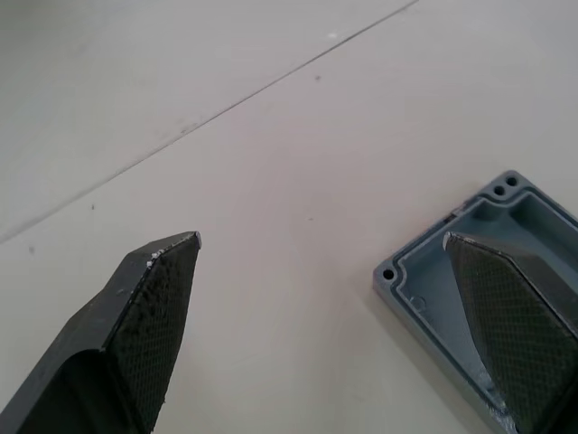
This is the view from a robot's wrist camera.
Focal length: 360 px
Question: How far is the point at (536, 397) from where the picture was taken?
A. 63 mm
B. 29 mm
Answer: A.

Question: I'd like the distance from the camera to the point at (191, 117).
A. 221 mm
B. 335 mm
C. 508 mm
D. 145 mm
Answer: A.

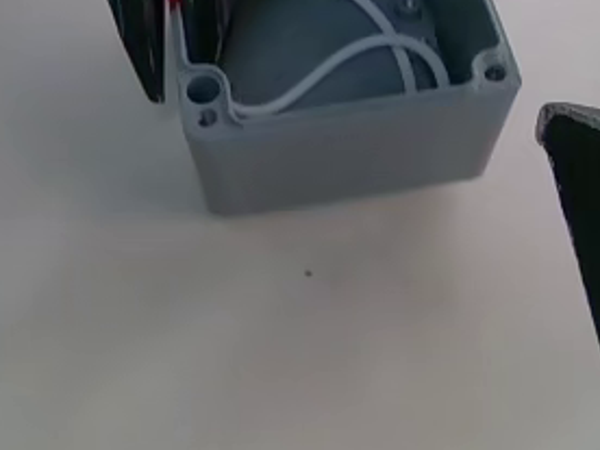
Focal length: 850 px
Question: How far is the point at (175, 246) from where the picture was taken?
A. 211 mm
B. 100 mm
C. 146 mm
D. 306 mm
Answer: A.

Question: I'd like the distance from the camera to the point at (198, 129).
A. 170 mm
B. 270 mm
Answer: A.

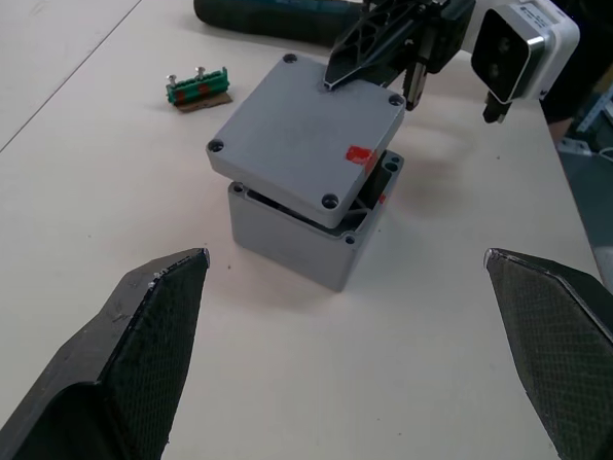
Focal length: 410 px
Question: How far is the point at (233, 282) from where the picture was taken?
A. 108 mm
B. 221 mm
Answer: B.

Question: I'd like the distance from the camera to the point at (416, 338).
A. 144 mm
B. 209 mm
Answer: B.

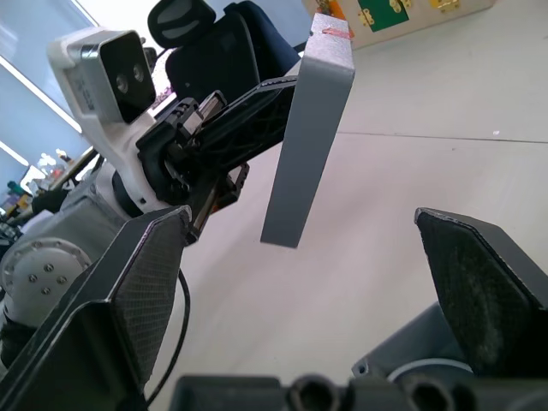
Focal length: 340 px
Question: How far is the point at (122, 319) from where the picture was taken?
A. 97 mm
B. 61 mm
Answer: B.

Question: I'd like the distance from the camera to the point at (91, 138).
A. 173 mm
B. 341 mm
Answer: A.

